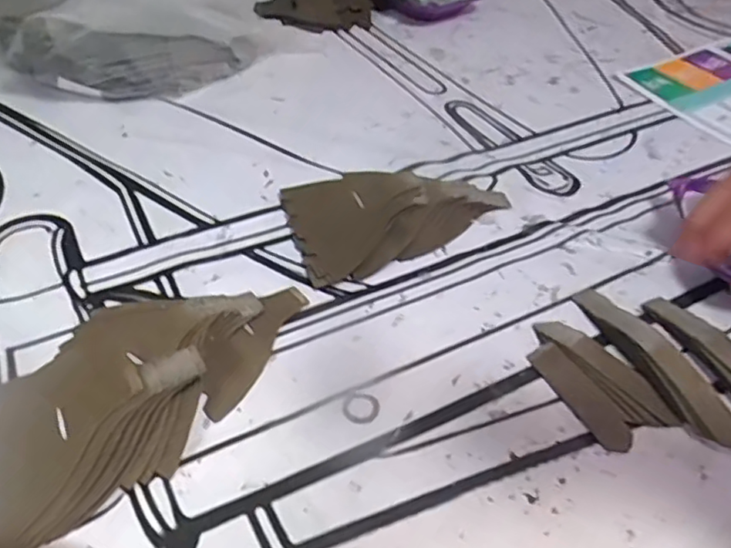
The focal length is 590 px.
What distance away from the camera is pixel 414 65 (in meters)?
0.845

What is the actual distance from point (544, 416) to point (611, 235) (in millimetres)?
236

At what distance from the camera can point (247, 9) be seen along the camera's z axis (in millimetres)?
954

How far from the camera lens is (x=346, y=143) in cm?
73.1

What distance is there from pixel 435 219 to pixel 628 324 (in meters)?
0.209

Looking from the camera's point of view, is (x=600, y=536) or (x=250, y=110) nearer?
(x=600, y=536)

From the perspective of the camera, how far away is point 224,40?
32.41 inches

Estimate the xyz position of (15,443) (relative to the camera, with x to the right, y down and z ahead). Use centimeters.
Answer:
(-26.3, 12.7, 43.4)

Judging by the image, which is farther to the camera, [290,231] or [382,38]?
[382,38]

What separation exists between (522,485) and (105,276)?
16.72 inches

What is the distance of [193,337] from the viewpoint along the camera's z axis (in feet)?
1.601

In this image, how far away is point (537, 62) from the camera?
79.8cm

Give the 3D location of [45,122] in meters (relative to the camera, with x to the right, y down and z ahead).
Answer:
(-0.410, -0.194, 0.743)

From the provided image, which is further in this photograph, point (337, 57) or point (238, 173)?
point (337, 57)

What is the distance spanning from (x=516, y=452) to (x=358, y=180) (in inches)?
12.39

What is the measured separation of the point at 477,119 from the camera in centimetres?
75.0

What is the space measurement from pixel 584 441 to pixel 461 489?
11.0cm

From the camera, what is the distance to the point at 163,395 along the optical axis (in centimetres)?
44.5

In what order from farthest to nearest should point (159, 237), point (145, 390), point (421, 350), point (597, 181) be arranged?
point (597, 181) → point (159, 237) → point (421, 350) → point (145, 390)

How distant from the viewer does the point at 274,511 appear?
16.64 inches

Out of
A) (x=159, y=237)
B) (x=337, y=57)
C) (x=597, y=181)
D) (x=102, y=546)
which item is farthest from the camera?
(x=337, y=57)

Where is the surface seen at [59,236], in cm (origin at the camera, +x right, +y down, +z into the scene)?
(-31.9, -4.0, 60.6)

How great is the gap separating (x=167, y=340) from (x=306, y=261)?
170mm
